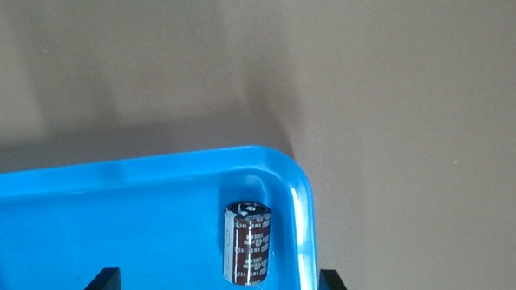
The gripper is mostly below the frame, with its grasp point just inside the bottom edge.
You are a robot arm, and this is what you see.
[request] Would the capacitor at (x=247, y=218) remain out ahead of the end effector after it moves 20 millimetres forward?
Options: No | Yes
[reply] Yes
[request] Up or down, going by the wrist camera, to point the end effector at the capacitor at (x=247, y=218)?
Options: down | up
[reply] up
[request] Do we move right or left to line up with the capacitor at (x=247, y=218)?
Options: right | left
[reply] right
